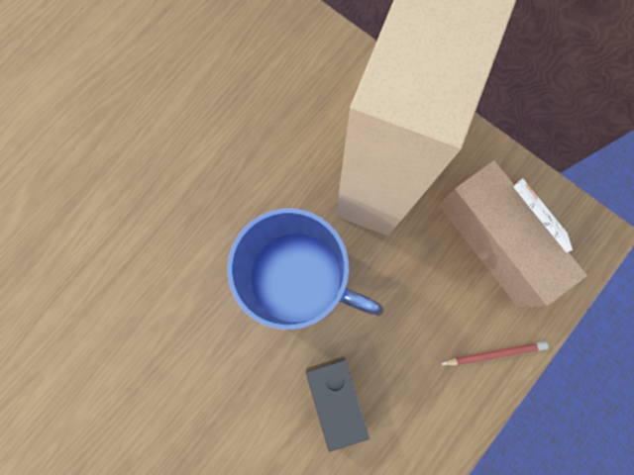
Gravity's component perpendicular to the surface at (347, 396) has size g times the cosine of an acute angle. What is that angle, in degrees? 0 degrees
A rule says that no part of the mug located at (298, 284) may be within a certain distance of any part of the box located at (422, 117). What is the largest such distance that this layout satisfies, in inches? 1.0 in
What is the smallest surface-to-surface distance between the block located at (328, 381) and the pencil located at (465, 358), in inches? 3.2 in
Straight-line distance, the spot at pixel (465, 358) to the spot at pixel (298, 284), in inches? 6.4 in
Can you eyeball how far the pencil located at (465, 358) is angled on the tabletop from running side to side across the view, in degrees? 10 degrees
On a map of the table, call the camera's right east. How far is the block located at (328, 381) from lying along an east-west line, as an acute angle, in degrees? 73 degrees
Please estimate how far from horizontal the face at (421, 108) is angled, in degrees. 0 degrees
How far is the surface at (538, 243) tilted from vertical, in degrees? 90 degrees
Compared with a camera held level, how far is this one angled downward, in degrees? 81 degrees
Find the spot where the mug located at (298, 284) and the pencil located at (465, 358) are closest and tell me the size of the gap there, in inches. 3.3 in
